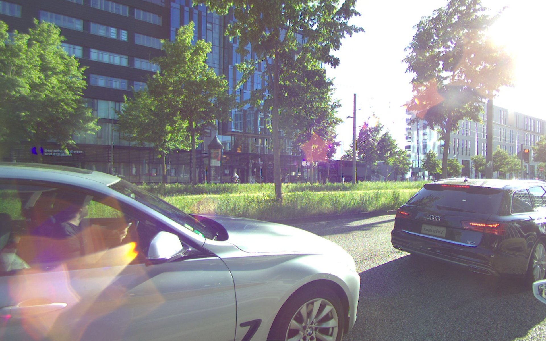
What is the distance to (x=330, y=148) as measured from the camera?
126ft

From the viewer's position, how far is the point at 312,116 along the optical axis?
22.5 m

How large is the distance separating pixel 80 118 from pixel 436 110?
30.0 m

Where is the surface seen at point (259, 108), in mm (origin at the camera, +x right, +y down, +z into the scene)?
(-478, -1902, 8663)

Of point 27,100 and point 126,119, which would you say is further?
point 126,119

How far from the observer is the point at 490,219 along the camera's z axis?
3.64 m

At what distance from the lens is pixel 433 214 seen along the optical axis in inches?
163

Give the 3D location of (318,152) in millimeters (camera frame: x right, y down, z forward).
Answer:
(6065, -2700, 39550)

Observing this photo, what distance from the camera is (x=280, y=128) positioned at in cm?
2242

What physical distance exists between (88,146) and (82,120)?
428 inches

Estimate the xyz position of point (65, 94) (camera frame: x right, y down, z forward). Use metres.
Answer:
(-18.35, -6.59, 24.53)

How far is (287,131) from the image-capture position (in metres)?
22.3

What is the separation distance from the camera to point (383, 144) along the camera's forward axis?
2772 cm

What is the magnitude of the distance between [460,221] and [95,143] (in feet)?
141

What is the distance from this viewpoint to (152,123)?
671 inches

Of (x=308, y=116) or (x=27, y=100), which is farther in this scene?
(x=308, y=116)

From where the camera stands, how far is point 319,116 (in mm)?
23288

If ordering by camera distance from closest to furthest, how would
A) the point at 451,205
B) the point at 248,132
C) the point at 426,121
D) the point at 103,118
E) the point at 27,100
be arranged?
the point at 451,205 → the point at 426,121 → the point at 27,100 → the point at 103,118 → the point at 248,132

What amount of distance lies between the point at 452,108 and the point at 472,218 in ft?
39.5

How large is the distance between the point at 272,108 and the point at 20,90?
14861 mm

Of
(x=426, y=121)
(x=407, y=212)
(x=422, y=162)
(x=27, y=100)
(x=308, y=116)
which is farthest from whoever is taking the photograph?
(x=422, y=162)

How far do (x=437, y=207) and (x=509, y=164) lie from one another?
296ft

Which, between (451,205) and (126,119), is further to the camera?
(126,119)
